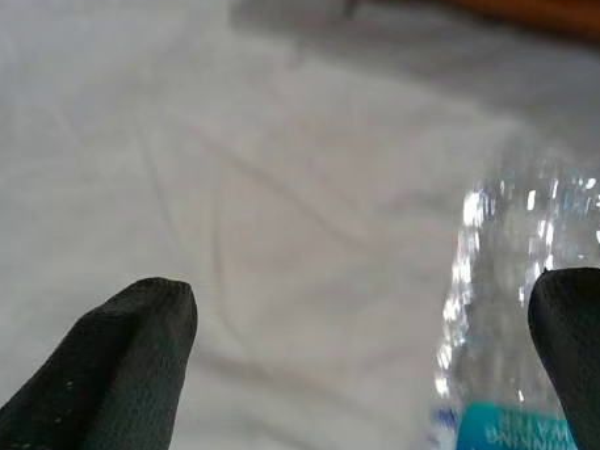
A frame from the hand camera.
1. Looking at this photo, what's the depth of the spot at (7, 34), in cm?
~39.8 cm
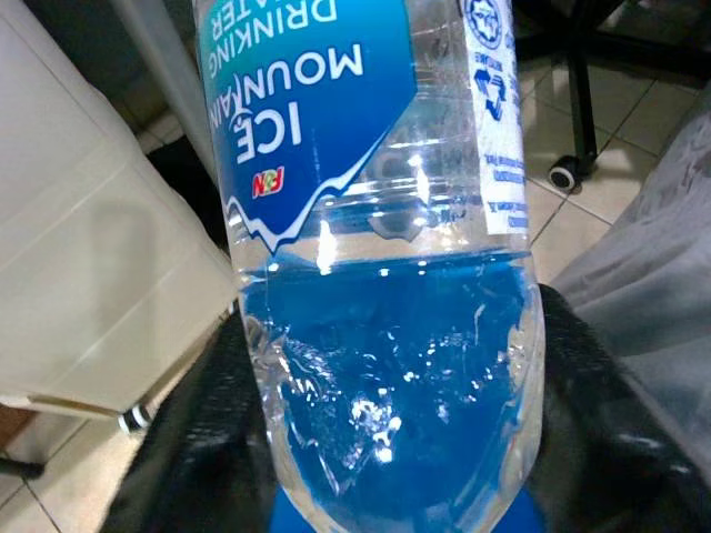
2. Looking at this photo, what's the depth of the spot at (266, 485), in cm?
~6.7 cm
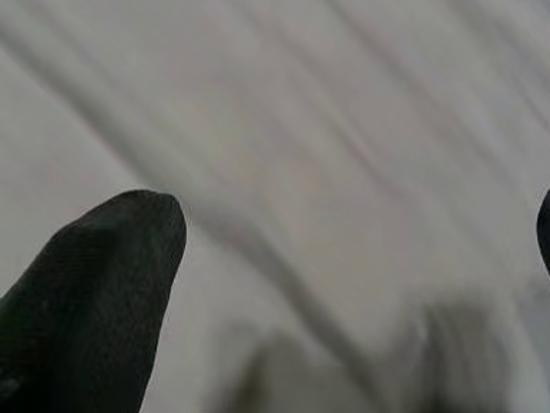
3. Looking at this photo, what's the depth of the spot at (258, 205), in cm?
~16.6 cm
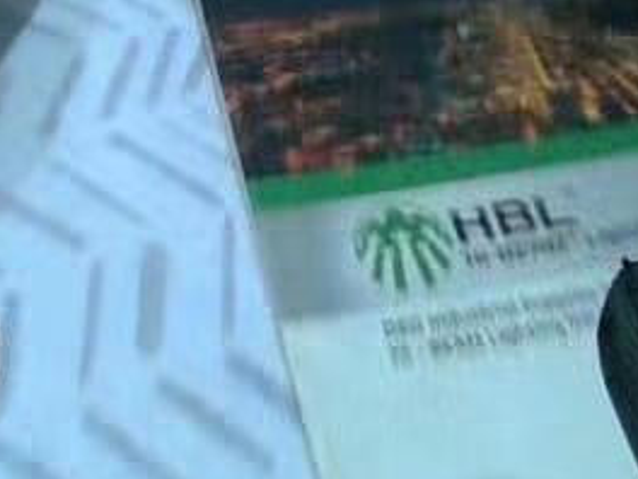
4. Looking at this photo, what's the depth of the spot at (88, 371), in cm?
~23.0 cm
